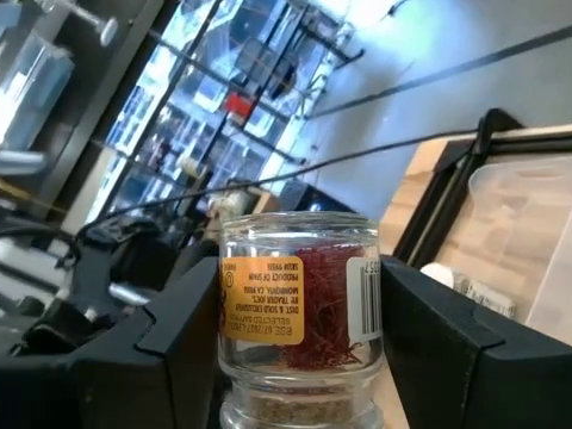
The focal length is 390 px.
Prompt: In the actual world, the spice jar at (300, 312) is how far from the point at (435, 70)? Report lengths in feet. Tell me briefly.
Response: Around 9.8 ft, point to point.

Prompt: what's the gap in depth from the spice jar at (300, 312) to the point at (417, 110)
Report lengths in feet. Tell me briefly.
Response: 8.4 ft behind.

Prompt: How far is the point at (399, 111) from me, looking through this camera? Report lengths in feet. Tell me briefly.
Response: I'd estimate 9.4 ft.

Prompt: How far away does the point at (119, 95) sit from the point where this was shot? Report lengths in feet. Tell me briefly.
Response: 12.4 ft from the camera.

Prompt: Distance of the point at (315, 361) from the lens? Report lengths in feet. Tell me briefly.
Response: Somewhere near 0.3 ft.

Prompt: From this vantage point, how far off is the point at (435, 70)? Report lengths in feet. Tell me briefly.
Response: Roughly 8.9 ft from the viewpoint.

